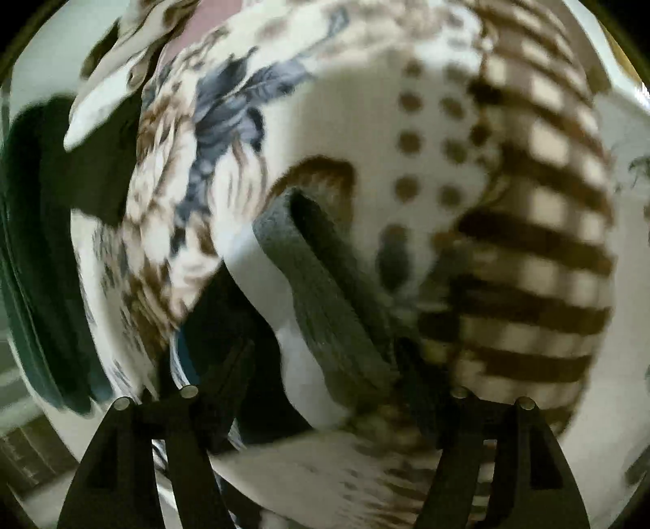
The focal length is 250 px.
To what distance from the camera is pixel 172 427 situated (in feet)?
0.181

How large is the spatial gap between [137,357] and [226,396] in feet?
0.733

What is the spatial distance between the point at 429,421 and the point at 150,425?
89 millimetres

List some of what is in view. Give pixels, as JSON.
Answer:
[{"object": "bedspread", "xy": [528, 204]}]

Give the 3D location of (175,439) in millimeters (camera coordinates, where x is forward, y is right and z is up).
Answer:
(51, -41, -45)

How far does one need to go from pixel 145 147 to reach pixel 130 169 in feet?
0.105

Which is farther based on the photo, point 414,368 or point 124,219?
point 124,219

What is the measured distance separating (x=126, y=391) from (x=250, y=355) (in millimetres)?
414

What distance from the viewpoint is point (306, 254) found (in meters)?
0.085

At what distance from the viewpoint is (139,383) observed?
243 mm

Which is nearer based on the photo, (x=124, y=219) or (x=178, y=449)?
(x=178, y=449)

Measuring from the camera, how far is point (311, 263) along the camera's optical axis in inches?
3.37

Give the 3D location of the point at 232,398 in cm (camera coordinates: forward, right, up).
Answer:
(8.1, -3.3, -4.4)

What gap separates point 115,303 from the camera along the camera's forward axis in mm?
209

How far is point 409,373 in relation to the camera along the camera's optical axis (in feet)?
0.264

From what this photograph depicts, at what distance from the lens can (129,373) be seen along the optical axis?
0.831 feet

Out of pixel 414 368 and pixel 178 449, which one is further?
pixel 414 368

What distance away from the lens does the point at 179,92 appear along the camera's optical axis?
0.331ft
